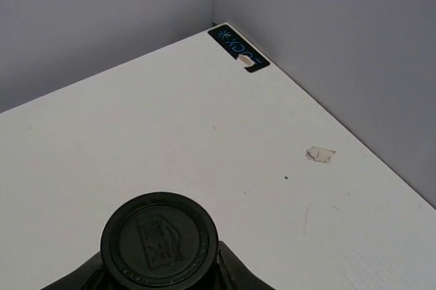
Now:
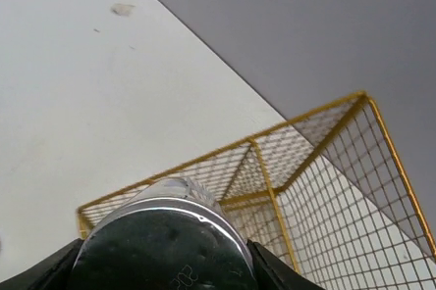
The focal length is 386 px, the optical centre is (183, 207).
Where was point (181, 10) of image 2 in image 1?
[409, 165]
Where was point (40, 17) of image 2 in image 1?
[215, 151]
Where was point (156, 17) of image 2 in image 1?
[367, 168]
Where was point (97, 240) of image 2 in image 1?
moved
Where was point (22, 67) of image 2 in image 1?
hidden
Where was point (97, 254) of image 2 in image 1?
moved
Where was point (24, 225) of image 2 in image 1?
out of view
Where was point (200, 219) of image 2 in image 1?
moved
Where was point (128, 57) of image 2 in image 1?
[330, 218]
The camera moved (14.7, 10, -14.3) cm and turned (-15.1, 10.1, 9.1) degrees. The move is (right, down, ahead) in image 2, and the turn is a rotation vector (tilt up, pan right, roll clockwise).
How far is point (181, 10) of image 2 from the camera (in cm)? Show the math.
In image 1: (409, 165)
Lens distortion: small
Corrected for the turn = (409, 165) rotated by (15.1, -10.1, -9.1) degrees = (321, 34)
Parallax in x = 321 - 181 = 140 px
Pixels from centre = 321 - 183 = 138 px
Depth = (focal length * move right - pixels from centre * move ahead) / parallax = (386 * 14.7 - 138 * (-14.3)) / 140 = (5674.2 - (-1973.4)) / 140 = 7647.6 / 140 = 54.6 cm
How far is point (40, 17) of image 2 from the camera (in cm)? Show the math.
In image 1: (215, 151)
Lens distortion: small
Corrected for the turn = (215, 151) rotated by (15.1, -10.1, -9.1) degrees = (128, 41)
Parallax in x = 128 - 40 = 88 px
Pixels from centre = 128 - 183 = -55 px
Depth = (focal length * move right - pixels from centre * move ahead) / parallax = (386 * 14.7 - (-55) * (-14.3)) / 88 = (5674.2 - 786.5) / 88 = 4887.7 / 88 = 55.5 cm
